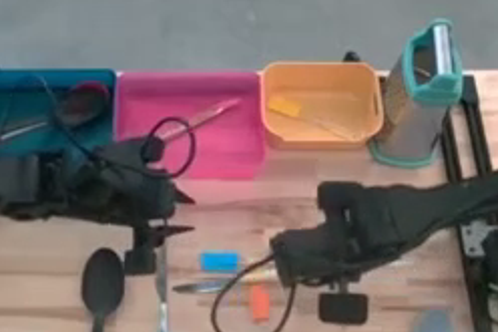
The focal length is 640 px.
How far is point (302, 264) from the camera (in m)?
0.72
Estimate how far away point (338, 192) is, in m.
0.85
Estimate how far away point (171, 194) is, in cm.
79.8
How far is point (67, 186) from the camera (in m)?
0.75
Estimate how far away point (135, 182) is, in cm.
80.8
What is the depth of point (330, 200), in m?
0.85
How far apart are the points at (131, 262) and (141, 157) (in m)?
0.14
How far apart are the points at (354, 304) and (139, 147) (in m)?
0.35
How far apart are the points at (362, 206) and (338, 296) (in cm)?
19.0
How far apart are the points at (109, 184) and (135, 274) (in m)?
0.16
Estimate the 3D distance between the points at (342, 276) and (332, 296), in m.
0.03
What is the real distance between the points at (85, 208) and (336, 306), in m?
0.34
